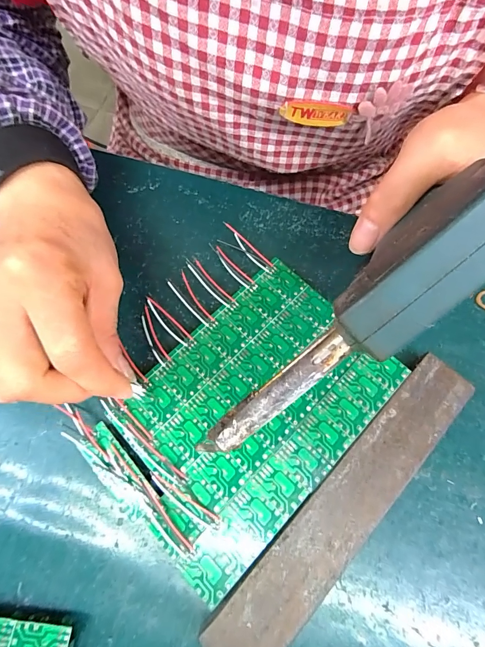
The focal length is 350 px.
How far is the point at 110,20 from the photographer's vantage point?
18.7 cm

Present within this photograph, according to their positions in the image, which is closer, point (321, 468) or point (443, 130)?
point (443, 130)

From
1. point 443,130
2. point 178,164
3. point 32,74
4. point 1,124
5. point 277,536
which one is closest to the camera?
point 443,130

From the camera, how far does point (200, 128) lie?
0.801 feet

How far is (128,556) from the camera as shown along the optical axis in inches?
7.96

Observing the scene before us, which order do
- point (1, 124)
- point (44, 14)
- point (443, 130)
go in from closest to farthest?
1. point (443, 130)
2. point (1, 124)
3. point (44, 14)

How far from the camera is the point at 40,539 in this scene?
0.208 metres

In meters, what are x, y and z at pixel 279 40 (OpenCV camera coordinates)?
(0.019, -0.143, 0.173)

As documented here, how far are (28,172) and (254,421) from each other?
185 mm

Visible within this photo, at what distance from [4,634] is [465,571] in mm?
239

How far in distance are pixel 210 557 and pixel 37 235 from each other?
0.591 feet

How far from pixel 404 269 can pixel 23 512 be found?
242 millimetres

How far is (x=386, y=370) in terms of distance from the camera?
21.4 centimetres

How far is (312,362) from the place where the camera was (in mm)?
148

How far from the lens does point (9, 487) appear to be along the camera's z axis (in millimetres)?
217

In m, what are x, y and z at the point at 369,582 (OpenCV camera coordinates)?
(0.069, 0.140, 0.189)

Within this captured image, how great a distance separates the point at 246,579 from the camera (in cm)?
18.1

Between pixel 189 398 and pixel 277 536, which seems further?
pixel 189 398

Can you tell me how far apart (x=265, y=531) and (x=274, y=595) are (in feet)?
0.091

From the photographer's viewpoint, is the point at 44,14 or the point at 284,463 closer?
the point at 284,463

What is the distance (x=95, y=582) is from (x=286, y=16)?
1.008ft

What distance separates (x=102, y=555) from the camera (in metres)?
0.203

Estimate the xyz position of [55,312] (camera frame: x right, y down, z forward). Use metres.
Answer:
(-0.082, -0.005, 0.159)
